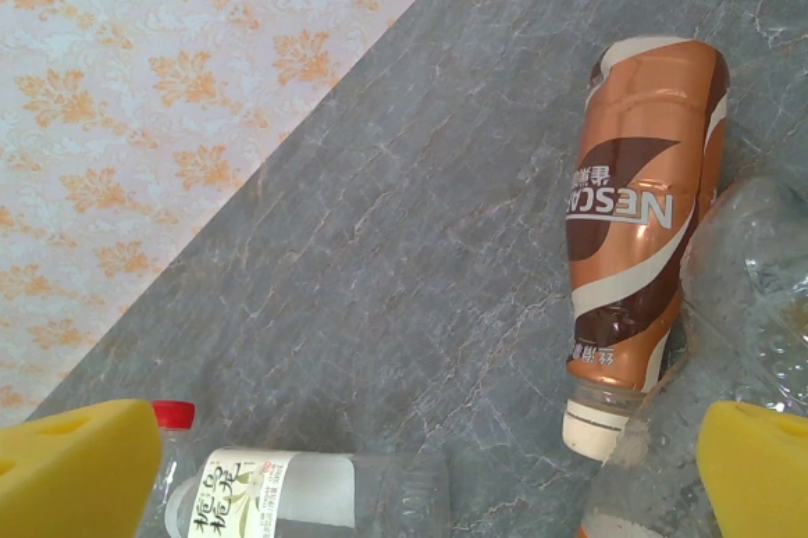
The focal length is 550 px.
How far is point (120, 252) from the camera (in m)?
0.539
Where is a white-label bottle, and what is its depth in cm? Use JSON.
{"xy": [262, 505], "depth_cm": 27.4}
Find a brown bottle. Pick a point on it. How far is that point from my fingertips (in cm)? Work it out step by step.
Where the fingertips would meet: pixel (429, 426), depth: about 9.3 cm
Brown bottle: pixel (644, 227), depth: about 19.7 cm
Forward = object depth - fingertip depth = 19.7 - 9.3 = 10.4 cm
Right of the fingertips: about 7.9 cm
Down from the fingertips: about -3.3 cm
Straight-line distance = sqrt(forward^2 + right^2 + down^2) = sqrt(10.4^2 + 7.9^2 + (-3.3)^2) = 13.5 cm
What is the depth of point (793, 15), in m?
0.242
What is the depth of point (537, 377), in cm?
25.9
